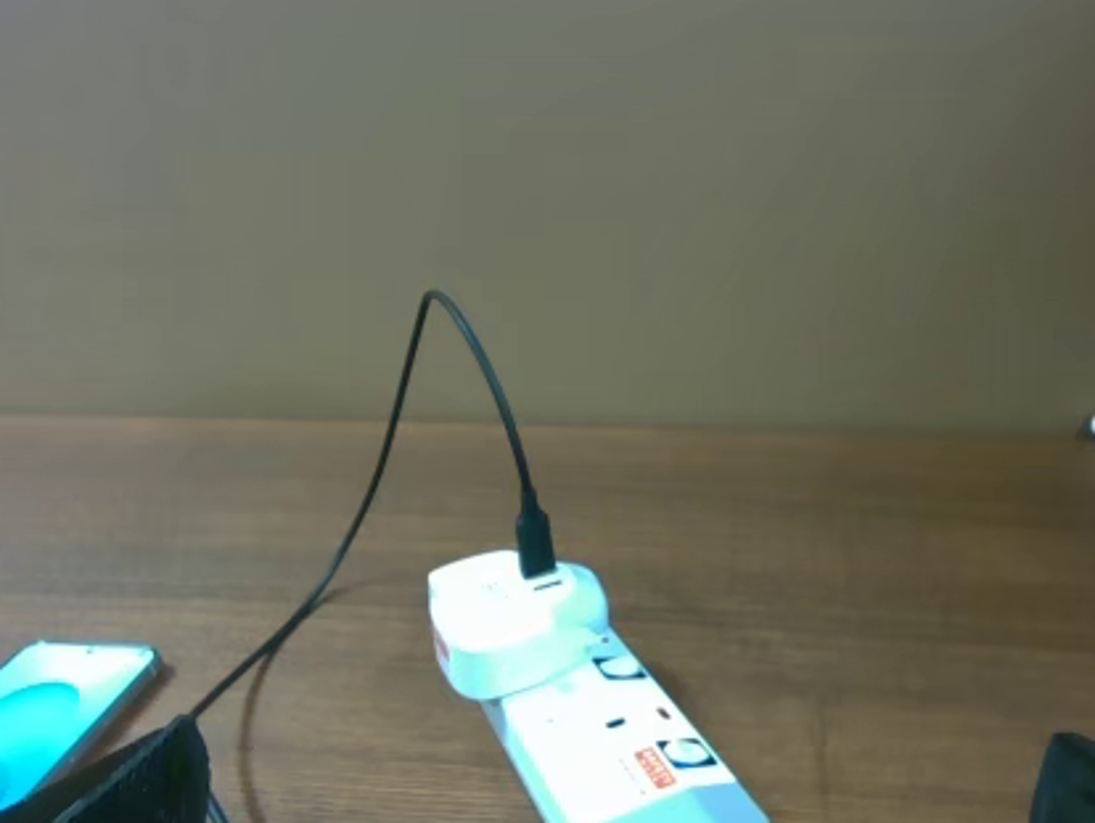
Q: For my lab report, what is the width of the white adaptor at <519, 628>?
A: Maybe 0.068 m.
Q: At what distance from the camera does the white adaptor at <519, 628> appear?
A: 0.333 m, roughly.
